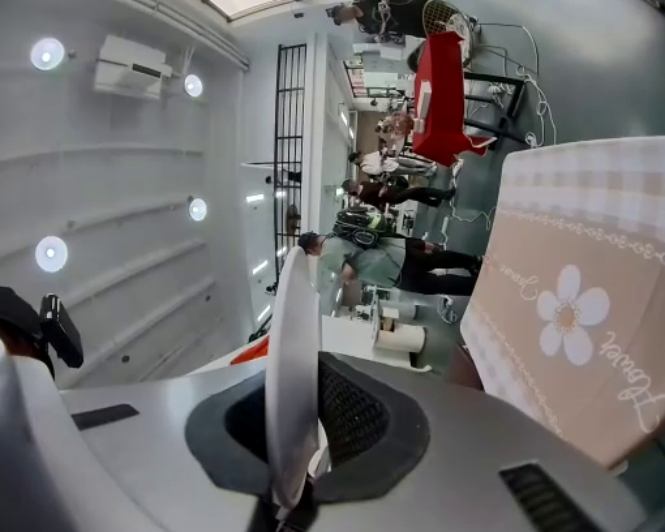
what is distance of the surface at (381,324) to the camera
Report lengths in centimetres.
Somewhere near 284.8 cm.
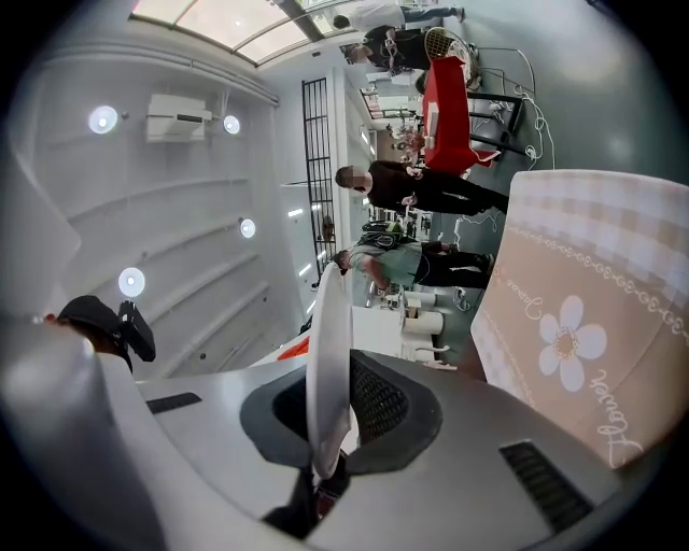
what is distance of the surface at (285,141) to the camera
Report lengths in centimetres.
Somewhere near 433.1 cm.
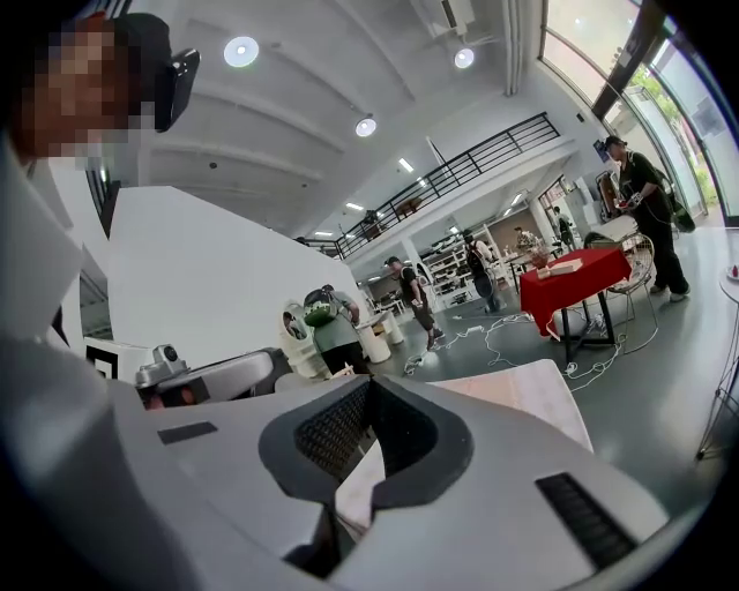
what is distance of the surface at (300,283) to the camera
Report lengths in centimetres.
Somewhere near 283.4 cm.
